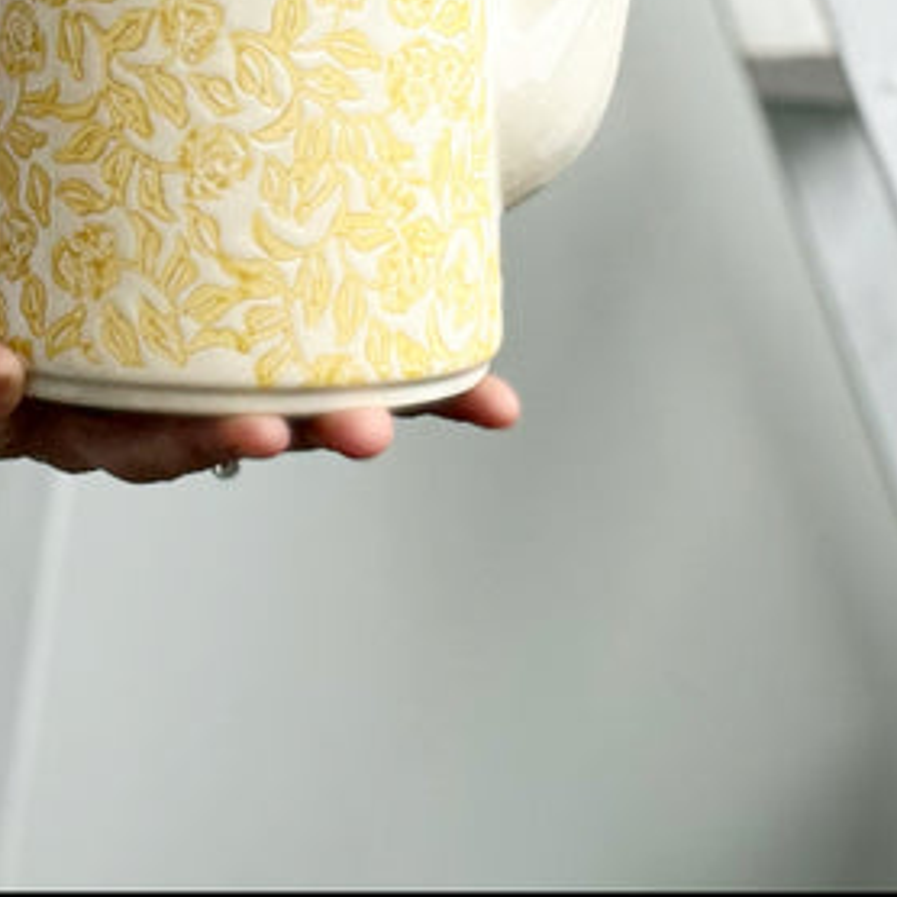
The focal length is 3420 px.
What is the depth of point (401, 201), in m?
0.781
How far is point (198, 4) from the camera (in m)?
0.769
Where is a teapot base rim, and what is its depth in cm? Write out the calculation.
Position in the image: (243, 395)
Edges: (27, 395), (479, 382)
Size in pixels = √((479 − 27)² + (395 − 382)²) = 452 px
Actual size ≈ 10.3 cm
Depth = focal length × actual size ÷ size in pixels = 3420 × 10.3 ÷ 452 = 77.9 cm
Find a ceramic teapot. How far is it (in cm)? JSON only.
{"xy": [233, 72], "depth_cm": 76.8}
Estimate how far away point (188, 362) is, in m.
0.770
